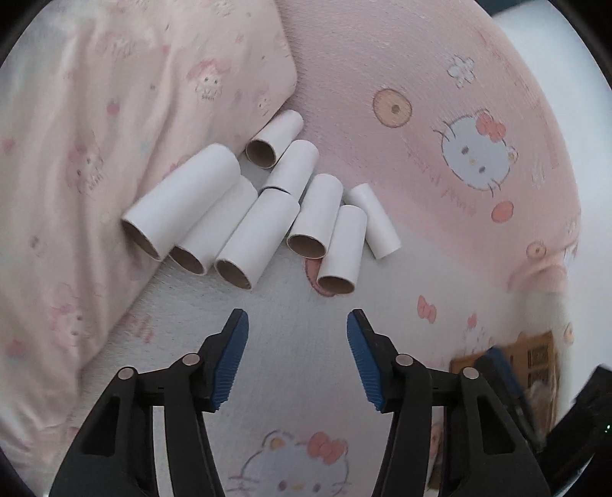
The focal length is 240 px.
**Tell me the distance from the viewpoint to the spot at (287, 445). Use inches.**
7.1

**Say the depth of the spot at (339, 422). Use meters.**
0.213

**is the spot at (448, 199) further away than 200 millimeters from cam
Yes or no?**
yes

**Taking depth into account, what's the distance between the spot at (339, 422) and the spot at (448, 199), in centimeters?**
45.0

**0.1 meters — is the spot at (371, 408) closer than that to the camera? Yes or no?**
no

